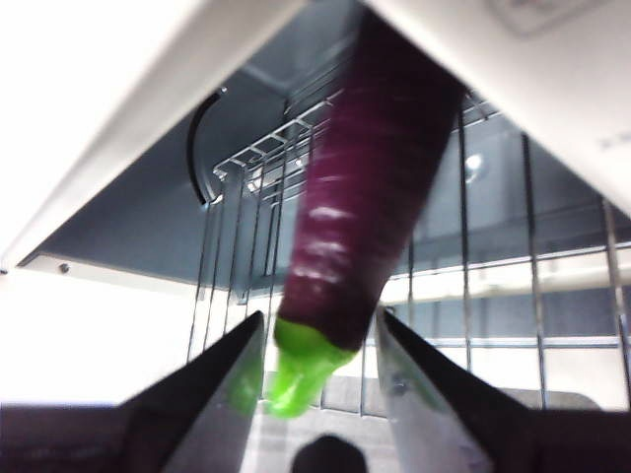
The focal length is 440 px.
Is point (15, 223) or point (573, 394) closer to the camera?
point (15, 223)

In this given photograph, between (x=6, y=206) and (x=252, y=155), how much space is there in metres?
0.20

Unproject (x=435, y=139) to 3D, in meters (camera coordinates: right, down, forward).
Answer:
(0.029, -0.025, 0.117)

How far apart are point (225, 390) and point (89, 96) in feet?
0.23

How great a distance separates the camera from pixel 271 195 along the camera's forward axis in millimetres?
358

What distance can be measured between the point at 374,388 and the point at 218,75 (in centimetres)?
22.6

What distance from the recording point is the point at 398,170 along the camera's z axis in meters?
0.12

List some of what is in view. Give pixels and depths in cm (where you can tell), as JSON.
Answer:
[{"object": "dark purple eggplant", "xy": [370, 187], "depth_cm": 11.4}, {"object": "wire rack", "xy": [533, 246]}]

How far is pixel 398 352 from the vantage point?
0.344ft

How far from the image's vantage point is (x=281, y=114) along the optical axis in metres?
0.34

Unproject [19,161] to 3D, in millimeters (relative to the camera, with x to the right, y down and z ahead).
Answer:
(-90, -22, 132)

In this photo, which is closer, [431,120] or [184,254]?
[431,120]

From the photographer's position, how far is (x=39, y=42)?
0.09 m

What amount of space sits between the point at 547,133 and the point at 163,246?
0.975 feet

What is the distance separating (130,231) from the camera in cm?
31.7

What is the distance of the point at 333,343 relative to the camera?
118 millimetres

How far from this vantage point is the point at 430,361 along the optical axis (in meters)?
0.10

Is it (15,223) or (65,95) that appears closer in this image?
(65,95)
